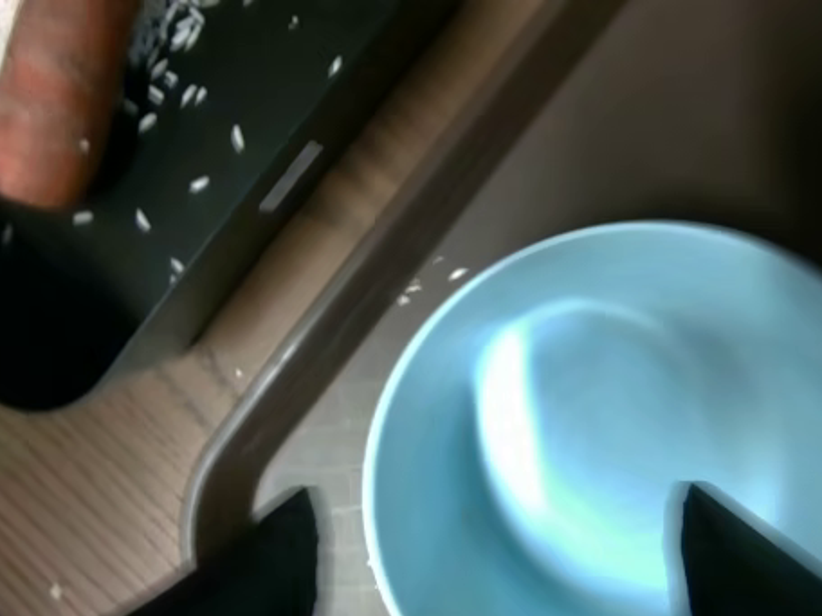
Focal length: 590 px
In my own camera frame, to point at the carrot I have to go up.
Horizontally, the black tray located at x=54, y=308 is offset from the gripper to the left.
Along the tool axis, the carrot sits beyond the tool tip by 10.0 centimetres.
Along where the gripper points, the separation between its tips and the black tray located at x=54, y=308 is 10.0 centimetres.
